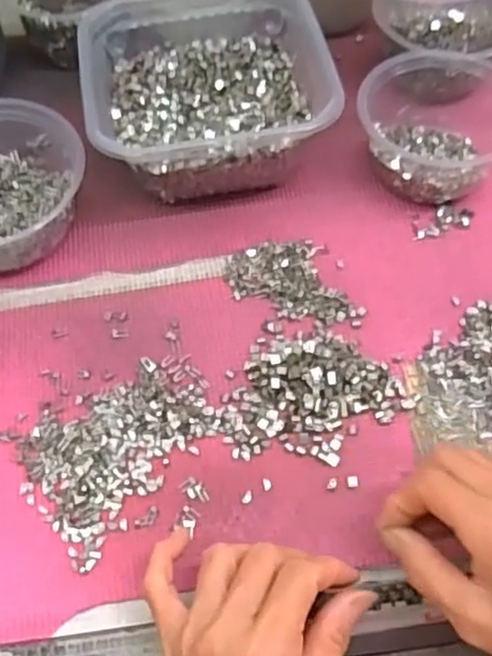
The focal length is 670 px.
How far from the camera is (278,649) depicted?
0.280 meters

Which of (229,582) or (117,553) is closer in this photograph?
(229,582)

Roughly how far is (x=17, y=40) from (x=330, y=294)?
363 mm

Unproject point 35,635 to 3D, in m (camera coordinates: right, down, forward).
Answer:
(-0.110, 0.161, 0.346)

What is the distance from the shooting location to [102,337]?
44.1 centimetres

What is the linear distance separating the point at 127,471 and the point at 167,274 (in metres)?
0.146

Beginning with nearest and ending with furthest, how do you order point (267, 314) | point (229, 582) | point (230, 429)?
point (229, 582)
point (230, 429)
point (267, 314)

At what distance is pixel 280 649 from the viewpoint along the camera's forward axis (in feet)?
0.922

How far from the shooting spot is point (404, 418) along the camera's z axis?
15.92 inches

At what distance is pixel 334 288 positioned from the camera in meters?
0.454

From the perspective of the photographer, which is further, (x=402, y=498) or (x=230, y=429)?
(x=230, y=429)

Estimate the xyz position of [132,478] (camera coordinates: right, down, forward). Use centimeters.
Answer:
(-6.7, 8.8, 38.9)

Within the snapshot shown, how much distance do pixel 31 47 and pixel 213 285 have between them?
29.7 cm

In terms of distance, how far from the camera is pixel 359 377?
16.28 inches

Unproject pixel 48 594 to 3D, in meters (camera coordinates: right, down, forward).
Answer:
(-0.106, 0.144, 0.356)

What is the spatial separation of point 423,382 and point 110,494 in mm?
202

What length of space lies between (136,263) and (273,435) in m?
0.166

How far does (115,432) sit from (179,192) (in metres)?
0.185

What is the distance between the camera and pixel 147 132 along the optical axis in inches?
19.20

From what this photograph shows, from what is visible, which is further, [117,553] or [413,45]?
[413,45]

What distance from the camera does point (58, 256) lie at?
0.477m

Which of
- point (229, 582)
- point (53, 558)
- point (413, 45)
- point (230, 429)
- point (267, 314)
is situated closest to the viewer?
point (229, 582)

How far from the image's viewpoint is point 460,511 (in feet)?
0.975
